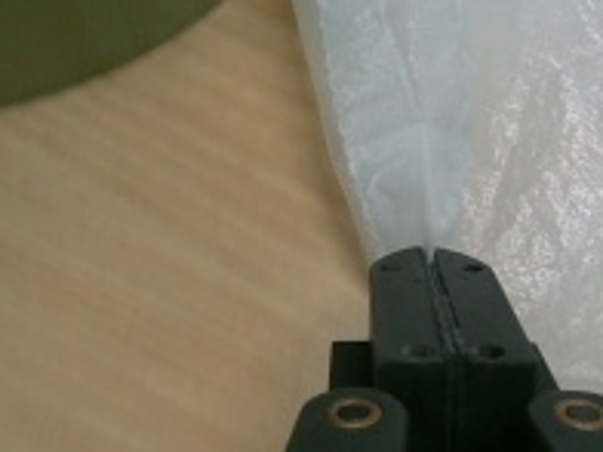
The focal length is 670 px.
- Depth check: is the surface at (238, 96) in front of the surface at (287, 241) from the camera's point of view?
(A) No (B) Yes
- (A) No
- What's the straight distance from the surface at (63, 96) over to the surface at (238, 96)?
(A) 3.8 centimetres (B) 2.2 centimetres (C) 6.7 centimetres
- (A) 3.8 centimetres
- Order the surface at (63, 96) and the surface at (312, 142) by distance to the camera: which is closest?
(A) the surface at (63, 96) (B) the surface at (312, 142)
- (B) the surface at (312, 142)
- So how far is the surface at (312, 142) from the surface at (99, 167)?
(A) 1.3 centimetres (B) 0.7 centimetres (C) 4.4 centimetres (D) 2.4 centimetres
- (C) 4.4 centimetres
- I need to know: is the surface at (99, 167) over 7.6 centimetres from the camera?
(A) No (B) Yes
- (B) Yes
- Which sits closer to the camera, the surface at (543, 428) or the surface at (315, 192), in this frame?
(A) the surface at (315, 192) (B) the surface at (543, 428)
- (B) the surface at (543, 428)
